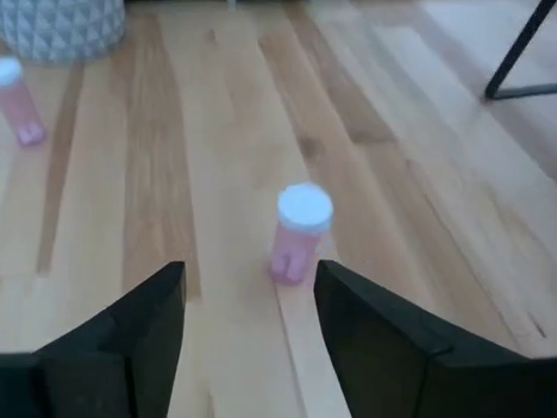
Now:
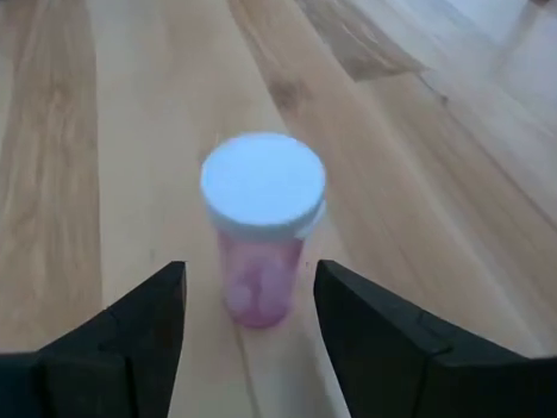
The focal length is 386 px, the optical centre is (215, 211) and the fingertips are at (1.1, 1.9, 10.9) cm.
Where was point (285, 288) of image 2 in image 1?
[306, 261]
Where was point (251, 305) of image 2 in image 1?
[284, 271]
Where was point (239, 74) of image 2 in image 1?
[279, 129]
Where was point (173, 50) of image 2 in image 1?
[234, 107]
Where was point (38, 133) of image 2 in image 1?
[149, 157]
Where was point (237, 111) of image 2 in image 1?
[276, 155]
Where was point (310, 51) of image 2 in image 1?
[326, 119]
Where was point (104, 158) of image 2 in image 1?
[192, 178]
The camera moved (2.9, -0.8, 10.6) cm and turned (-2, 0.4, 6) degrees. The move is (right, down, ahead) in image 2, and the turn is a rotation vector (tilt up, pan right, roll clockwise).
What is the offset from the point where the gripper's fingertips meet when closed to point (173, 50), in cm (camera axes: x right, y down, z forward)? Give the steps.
Same point in image 1: (234, 107)
Lens distortion: small
Without the rotation = (234, 107) rotated by (2, -0.4, -6) degrees = (220, 91)
Shift in x = 220 - 173 = 47 px
Pixels from centre = 220 - 215 = 5 px
Depth = (focal length * move right - pixels from centre * move ahead) / shift = (386 * 2.9 - 5 * 10.6) / 47 = (1119.4 - 53) / 47 = 1066.4 / 47 = 22.7 cm
Right of the camera = (x - centre x) * depth / focal length = (173 - 215) * 22.7 / 386 = -2.5 cm
Down from the camera = (y - centre y) * depth / focal length = (50 - 211) * 22.7 / 386 = -9.5 cm
Offset = (right, down, depth) - fingertips = (-2.5, -9.5, 22.7) - (1.1, 1.9, 10.9) = (-3.6, -11.4, 11.8) cm
Between the fingers? no
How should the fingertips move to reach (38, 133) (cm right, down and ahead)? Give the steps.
Same point in image 1: (149, 157)
Lens distortion: small
Without the rotation = (149, 157) rotated by (2, -0.4, -6) degrees = (140, 151)
Shift in x = 140 - 38 = 102 px
Pixels from centre = 140 - 215 = -75 px
Depth = (focal length * move right - pixels from centre * move ahead) / shift = (386 * 2.9 - (-75) * 10.6) / 102 = (1119.4 - (-795)) / 102 = 1914.4 / 102 = 18.8 cm
Right of the camera = (x - centre x) * depth / focal length = (38 - 215) * 18.8 / 386 = -8.6 cm
Down from the camera = (y - centre y) * depth / focal length = (133 - 211) * 18.8 / 386 = -3.8 cm
Offset = (right, down, depth) - fingertips = (-8.6, -3.8, 18.8) - (1.1, 1.9, 10.9) = (-9.7, -5.7, 7.9) cm
Between the fingers? no
